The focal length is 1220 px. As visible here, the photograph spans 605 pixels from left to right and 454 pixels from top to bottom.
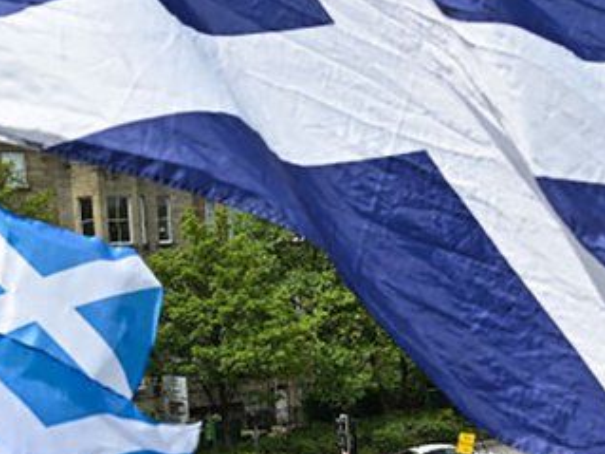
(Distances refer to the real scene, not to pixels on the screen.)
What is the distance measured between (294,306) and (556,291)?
49202 millimetres

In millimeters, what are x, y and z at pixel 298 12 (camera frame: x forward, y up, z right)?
(4969, 859, -20)

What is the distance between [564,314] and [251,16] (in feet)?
5.64

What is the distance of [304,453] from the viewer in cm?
5297

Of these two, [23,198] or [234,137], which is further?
[23,198]

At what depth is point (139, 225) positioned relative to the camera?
59778 mm

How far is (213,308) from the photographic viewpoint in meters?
50.6

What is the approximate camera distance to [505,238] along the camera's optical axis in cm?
491

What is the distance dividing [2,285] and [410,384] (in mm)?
54163

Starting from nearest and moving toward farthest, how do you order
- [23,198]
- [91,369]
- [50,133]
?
[50,133] < [91,369] < [23,198]

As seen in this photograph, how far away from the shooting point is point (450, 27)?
4.99 m

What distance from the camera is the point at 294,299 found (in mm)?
54511

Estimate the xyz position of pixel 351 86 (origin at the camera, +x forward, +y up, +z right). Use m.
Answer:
(4.98, 0.56, 0.20)

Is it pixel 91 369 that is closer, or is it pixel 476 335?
pixel 476 335

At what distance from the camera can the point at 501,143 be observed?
5010mm

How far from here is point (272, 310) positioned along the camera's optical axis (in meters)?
50.7

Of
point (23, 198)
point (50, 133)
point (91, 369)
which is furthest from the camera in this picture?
point (23, 198)

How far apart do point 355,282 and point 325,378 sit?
4838 cm

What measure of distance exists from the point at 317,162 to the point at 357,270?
0.46 m

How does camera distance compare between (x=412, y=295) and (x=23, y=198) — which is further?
(x=23, y=198)

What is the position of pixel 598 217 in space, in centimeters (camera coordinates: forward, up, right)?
(494, 3, 118)

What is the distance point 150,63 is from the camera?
4609 millimetres

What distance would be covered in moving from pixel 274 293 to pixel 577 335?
47.0 metres
